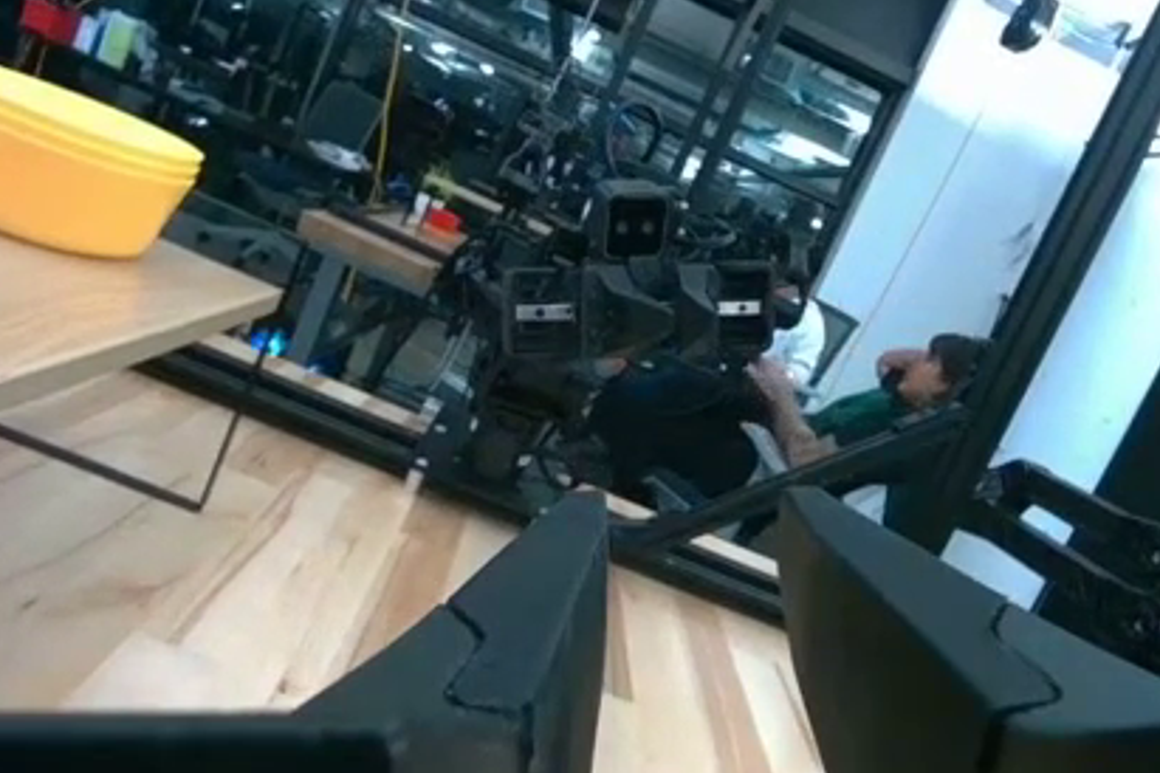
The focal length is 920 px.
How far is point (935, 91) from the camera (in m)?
4.603
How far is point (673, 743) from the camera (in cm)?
53.3
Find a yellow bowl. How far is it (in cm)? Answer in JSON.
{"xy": [38, 193], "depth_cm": 39.4}
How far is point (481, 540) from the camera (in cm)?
69.6
